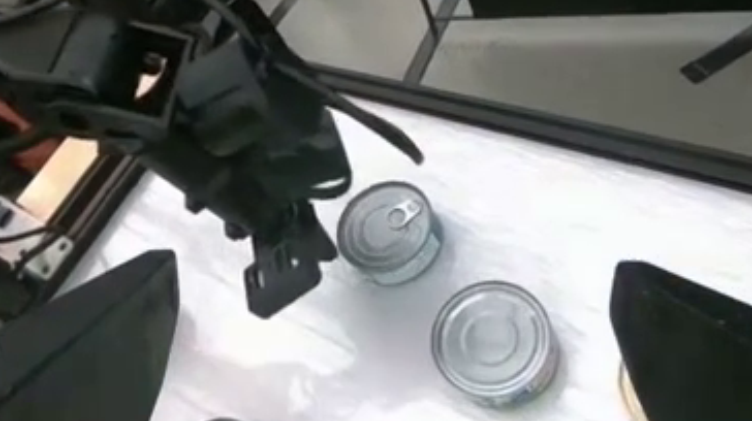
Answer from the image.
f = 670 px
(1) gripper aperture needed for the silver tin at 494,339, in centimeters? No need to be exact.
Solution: 8 cm
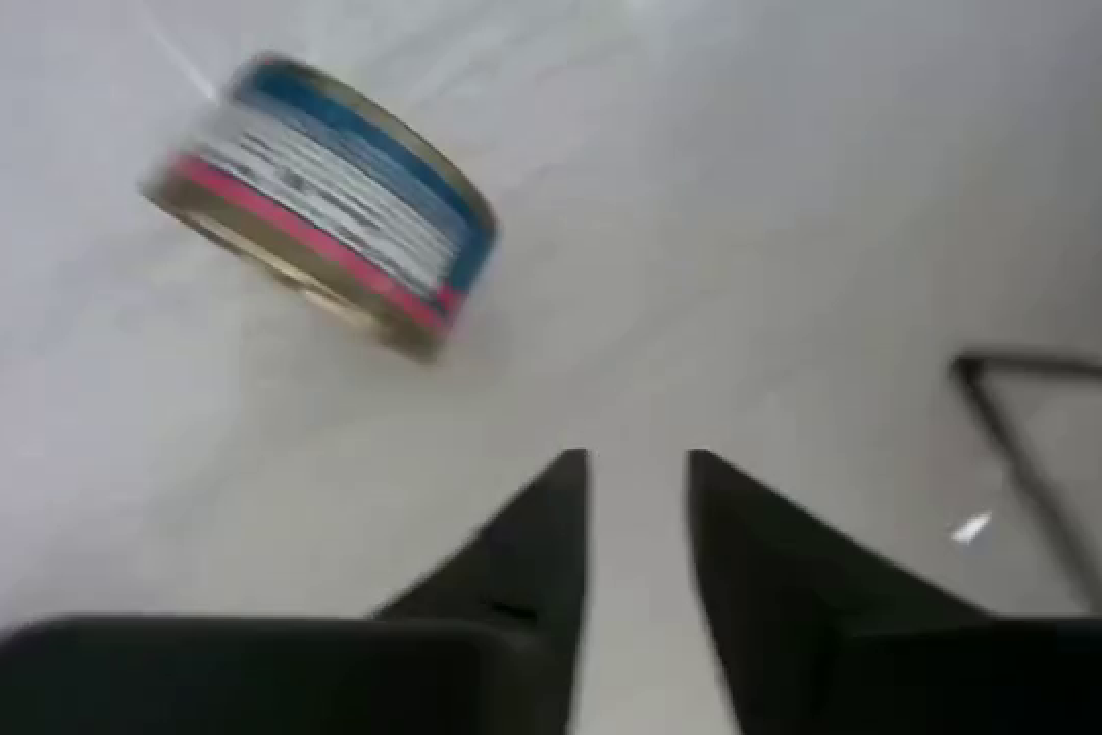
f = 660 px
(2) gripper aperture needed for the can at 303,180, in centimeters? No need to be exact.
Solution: 5 cm
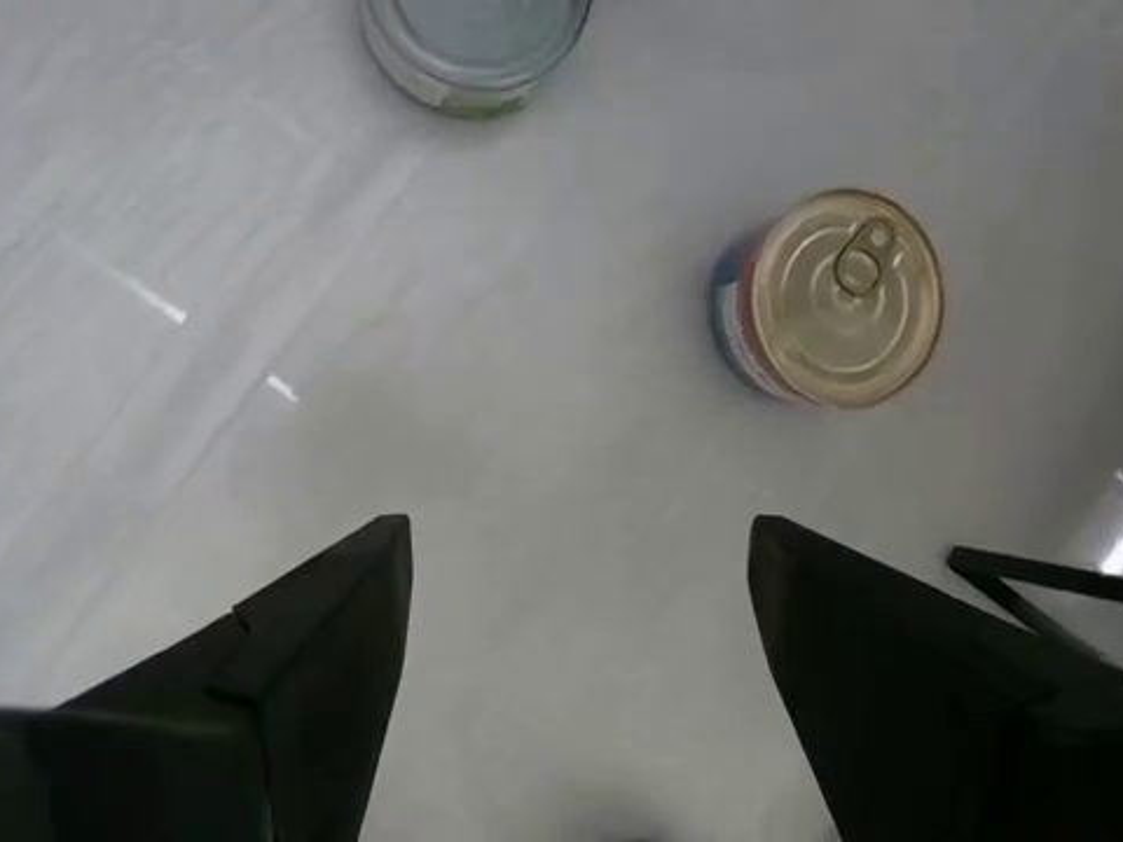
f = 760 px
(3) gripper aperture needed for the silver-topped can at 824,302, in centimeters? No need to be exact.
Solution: 9 cm
